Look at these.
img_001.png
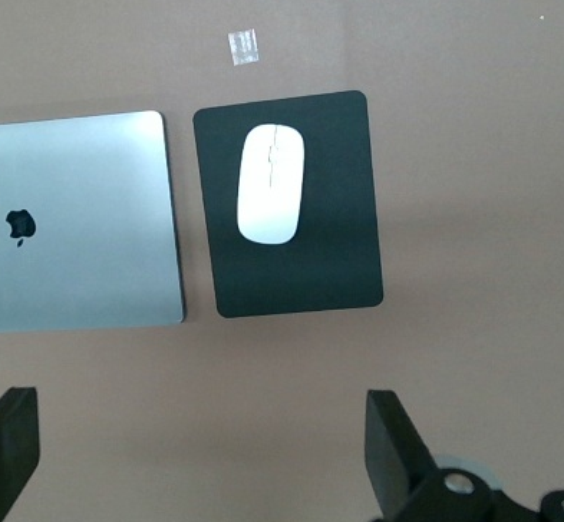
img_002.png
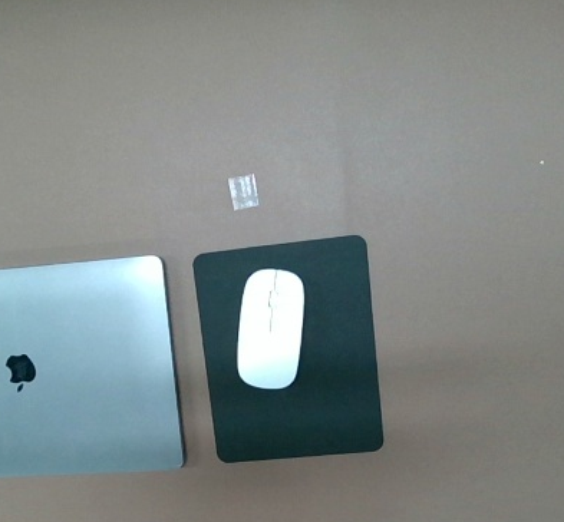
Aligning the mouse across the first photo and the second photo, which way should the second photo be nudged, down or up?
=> up
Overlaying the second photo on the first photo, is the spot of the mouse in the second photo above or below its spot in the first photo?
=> below
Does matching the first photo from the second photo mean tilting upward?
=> no
